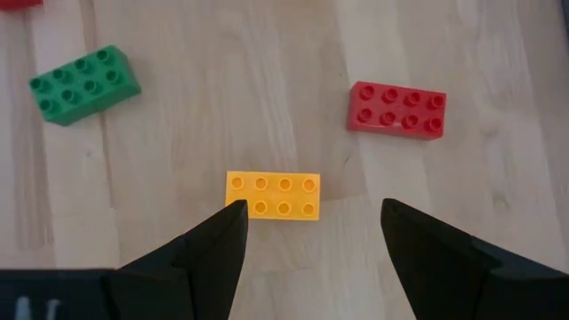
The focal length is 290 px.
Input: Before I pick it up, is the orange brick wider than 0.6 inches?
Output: yes
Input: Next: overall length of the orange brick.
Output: 2.4 inches
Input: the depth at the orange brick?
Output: 7.5 inches
